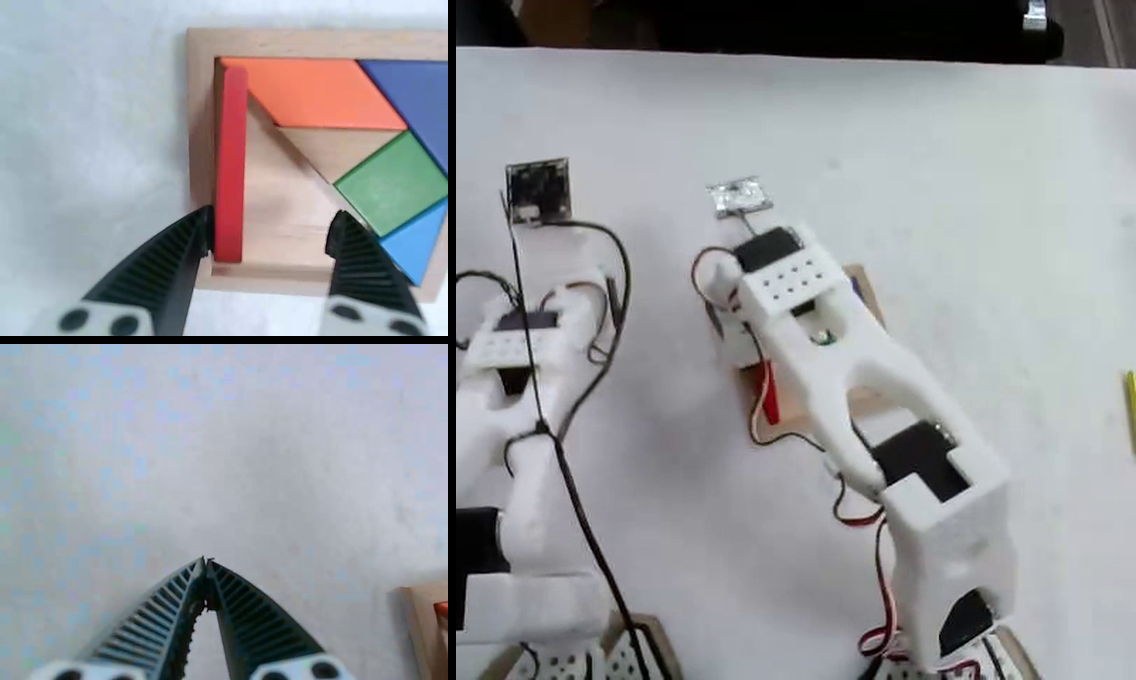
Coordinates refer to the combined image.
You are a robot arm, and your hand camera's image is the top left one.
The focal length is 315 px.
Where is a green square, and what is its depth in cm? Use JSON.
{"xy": [392, 182], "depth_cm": 12.9}
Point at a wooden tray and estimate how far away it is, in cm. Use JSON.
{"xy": [200, 140], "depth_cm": 12.9}
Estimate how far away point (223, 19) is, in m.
0.117
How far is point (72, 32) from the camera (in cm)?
12.1
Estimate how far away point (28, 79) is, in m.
0.129
